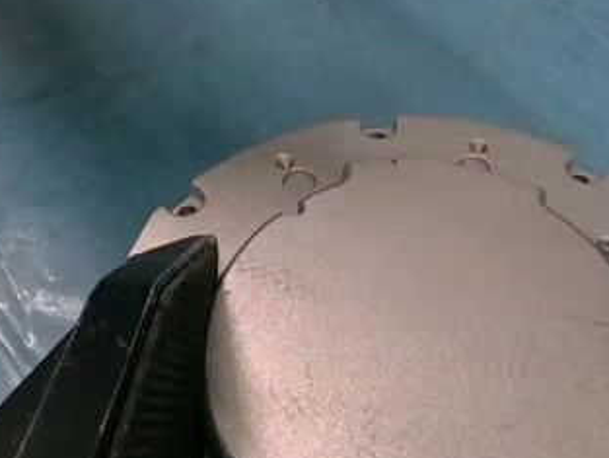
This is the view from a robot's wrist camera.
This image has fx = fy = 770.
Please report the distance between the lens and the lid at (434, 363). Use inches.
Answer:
3.5 inches
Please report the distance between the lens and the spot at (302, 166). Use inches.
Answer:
4.7 inches
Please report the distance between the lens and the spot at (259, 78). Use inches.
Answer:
7.2 inches
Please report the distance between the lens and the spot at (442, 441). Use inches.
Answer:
3.3 inches
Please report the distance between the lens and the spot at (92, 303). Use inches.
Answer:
3.2 inches
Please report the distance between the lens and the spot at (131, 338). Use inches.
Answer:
2.9 inches
